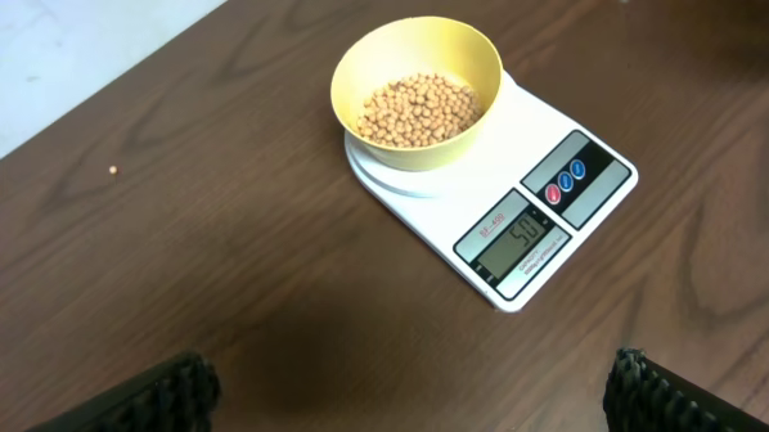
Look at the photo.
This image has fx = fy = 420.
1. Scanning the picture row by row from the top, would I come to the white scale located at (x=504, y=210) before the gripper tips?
Yes
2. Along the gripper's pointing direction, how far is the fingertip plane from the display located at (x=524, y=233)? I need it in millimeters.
Approximately 195 mm
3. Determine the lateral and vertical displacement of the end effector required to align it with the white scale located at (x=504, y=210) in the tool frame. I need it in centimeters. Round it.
Right: 7 cm / down: 5 cm
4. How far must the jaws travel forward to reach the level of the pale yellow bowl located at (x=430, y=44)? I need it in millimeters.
Approximately 281 mm
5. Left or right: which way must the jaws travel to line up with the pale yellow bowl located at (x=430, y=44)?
Right
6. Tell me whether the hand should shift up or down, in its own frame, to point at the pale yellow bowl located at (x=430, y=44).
Up
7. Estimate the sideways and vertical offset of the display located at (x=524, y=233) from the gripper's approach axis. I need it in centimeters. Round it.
Right: 8 cm / down: 6 cm
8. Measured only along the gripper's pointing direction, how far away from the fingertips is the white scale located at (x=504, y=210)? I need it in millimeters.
Approximately 209 mm
